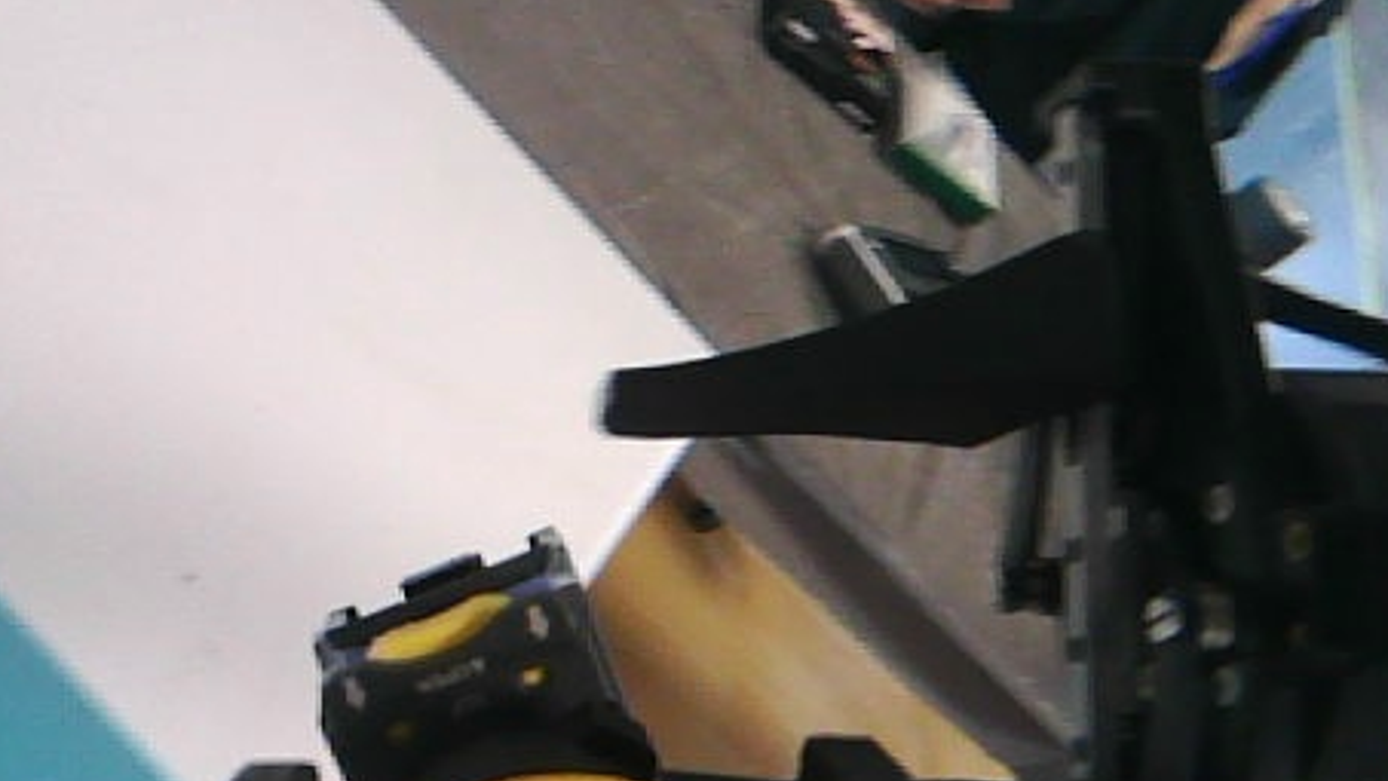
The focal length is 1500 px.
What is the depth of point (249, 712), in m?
0.637
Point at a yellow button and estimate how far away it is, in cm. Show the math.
Pixel: (436, 635)
Opposite edges: (374, 658), (508, 605)
Apparent span = √((508 − 374)² + (658 − 605)²) = 144 px
Actual span ≈ 1.3 cm
Depth = focal length × actual span ÷ apparent span = 1500 × 1.3 ÷ 144 = 13.5 cm
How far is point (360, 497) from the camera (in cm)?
74.5
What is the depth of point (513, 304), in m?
0.915
